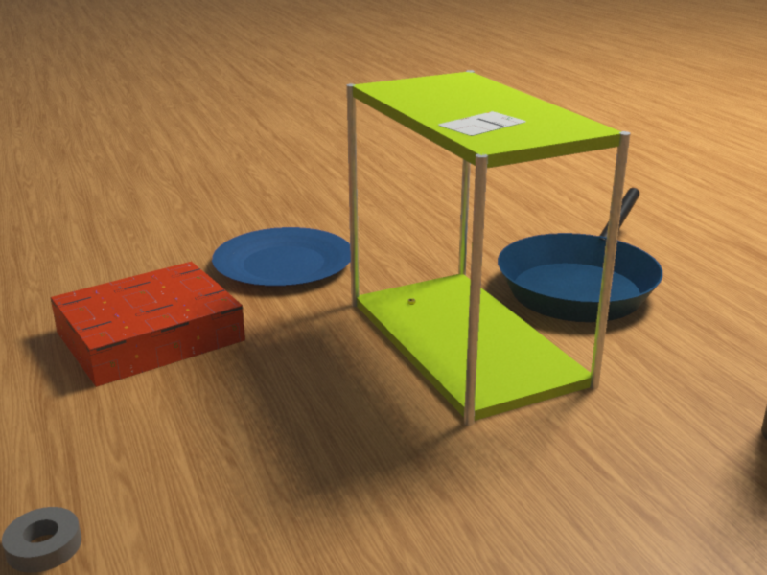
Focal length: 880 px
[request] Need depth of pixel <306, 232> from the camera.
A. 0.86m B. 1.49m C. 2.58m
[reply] B
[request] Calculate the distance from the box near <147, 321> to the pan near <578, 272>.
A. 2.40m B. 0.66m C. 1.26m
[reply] B
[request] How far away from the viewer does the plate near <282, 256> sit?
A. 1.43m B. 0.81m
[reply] A
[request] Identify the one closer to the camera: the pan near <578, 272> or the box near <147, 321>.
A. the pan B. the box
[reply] B
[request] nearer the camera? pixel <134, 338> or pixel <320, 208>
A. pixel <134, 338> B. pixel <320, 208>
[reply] A
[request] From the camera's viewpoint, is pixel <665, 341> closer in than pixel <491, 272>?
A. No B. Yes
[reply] B
